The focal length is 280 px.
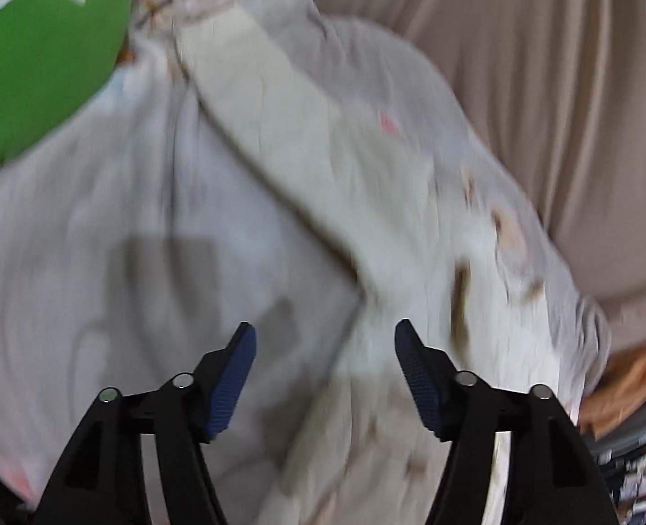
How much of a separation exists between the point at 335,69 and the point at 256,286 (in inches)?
13.91

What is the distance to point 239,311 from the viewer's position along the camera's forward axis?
0.668 ft

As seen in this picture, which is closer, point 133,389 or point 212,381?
point 212,381

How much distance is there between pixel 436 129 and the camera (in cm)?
43.5

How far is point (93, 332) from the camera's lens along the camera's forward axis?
5.56 inches

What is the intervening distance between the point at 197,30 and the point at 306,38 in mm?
180

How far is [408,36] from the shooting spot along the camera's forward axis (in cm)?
47.6

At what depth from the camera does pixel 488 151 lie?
1.913ft

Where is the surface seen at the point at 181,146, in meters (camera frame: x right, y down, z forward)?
(-0.134, -0.109, 0.224)

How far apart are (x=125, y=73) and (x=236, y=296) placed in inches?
11.13

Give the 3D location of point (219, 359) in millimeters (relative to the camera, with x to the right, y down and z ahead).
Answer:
(-37, 35, 91)

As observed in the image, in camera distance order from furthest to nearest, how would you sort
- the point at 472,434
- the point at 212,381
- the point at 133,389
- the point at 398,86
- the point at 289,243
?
1. the point at 398,86
2. the point at 289,243
3. the point at 133,389
4. the point at 212,381
5. the point at 472,434

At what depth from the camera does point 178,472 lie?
0.140 ft

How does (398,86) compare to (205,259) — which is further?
(398,86)

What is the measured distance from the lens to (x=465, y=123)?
54.2 centimetres

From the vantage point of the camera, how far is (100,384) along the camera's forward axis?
13.2 cm

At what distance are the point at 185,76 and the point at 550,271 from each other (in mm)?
888

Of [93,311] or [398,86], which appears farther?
[398,86]

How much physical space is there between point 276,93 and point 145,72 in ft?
0.53

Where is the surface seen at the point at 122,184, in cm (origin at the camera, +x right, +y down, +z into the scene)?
(-17.1, -6.5, 18.5)

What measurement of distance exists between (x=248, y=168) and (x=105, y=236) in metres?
0.15

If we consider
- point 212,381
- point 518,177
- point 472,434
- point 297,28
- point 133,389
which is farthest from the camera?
point 518,177

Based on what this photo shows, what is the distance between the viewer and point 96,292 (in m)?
0.15
